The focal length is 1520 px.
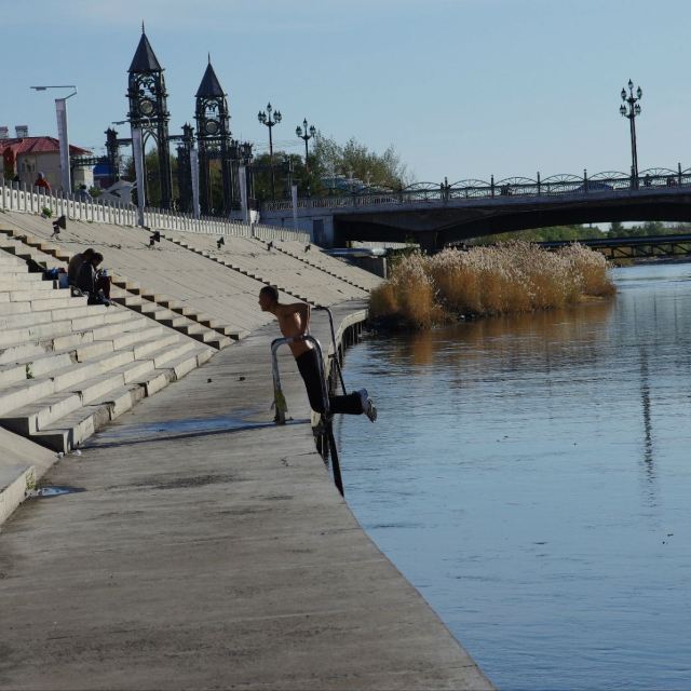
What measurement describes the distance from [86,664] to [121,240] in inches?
1584

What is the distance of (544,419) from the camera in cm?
2162

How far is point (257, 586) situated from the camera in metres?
7.95

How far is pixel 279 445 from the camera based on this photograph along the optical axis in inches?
538

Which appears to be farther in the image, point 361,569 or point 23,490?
point 23,490

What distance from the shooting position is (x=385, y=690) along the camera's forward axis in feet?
19.6

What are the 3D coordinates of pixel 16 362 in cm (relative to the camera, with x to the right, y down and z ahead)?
(-362, 18, 1675)

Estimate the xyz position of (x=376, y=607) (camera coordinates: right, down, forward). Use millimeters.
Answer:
(149, 1269, 7367)

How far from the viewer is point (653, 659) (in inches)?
350

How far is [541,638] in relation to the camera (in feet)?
31.0

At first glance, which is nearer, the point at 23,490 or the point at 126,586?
the point at 126,586

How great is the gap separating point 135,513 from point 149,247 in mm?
37774

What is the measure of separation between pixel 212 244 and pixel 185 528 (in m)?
50.9

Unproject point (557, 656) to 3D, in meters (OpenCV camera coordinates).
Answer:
(1.26, 1.85, 9.03)

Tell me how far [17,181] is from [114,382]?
28.1 metres

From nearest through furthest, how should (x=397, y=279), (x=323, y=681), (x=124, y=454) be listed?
(x=323, y=681) < (x=124, y=454) < (x=397, y=279)

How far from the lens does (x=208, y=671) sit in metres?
6.37

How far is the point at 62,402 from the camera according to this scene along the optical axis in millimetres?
15359

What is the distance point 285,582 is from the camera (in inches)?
315

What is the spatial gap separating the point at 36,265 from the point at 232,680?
2413 cm

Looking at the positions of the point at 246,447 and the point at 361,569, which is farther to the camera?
the point at 246,447

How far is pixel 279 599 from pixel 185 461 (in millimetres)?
5427

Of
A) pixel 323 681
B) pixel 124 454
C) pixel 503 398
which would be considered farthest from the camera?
pixel 503 398
